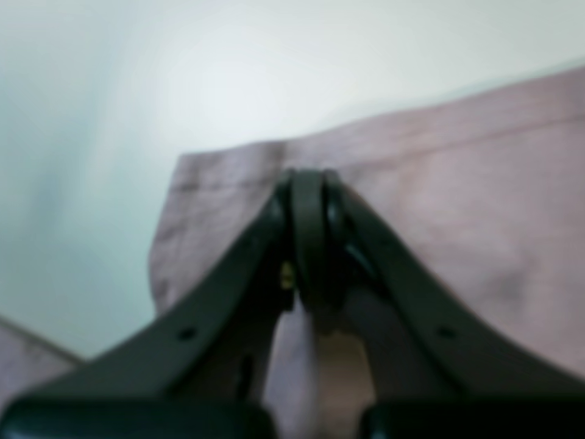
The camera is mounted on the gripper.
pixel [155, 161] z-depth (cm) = 14
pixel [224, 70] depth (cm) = 13
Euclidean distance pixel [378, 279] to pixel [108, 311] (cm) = 11
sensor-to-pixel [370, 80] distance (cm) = 12
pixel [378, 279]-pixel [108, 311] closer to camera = pixel [378, 279]
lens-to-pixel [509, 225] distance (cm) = 11
